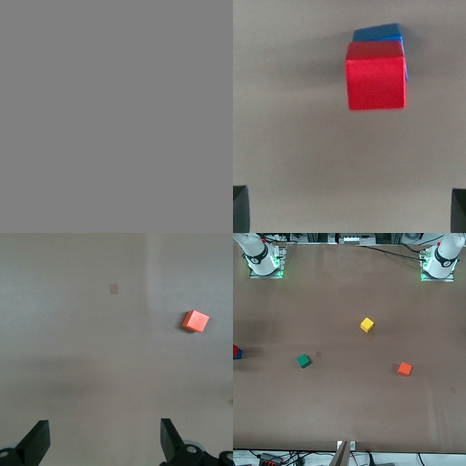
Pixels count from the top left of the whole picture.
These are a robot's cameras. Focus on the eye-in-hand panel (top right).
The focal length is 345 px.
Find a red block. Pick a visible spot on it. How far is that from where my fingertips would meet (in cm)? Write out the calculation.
Where the fingertips would meet: pixel (353, 195), depth ≈ 16.4 cm
Red block: pixel (377, 82), depth ≈ 27.6 cm
Ahead = object depth − fingertip depth = 27.6 − 16.4 = 11.2 cm
Right of the fingertips ≈ 1.2 cm
Down from the fingertips ≈ -5.0 cm
Total distance = √(ahead² + right² + down²) = √(11.2² + 1.2² + (-5.0)²) = 12.3 cm
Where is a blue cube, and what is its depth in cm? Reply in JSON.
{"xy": [381, 32], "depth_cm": 34.7}
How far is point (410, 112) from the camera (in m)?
0.410
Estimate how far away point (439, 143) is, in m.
0.426
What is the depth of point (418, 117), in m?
0.412
